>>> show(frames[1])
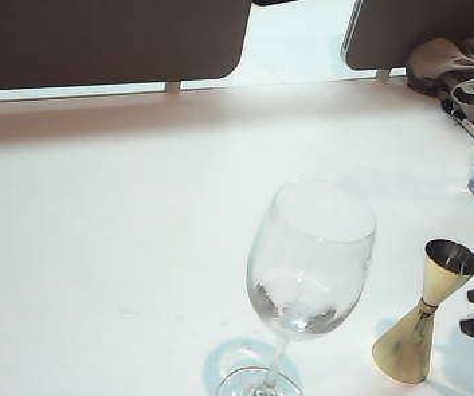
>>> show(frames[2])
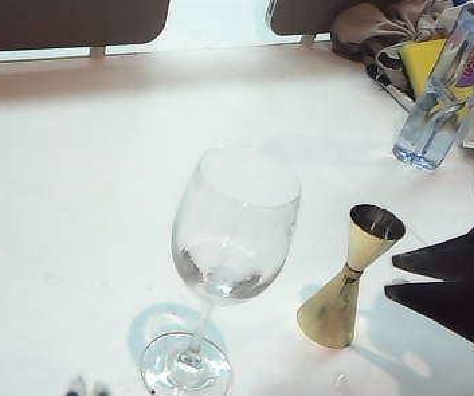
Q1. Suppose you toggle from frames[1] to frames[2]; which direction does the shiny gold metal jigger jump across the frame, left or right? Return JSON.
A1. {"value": "left"}

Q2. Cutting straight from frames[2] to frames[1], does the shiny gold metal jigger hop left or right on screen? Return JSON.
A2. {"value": "right"}

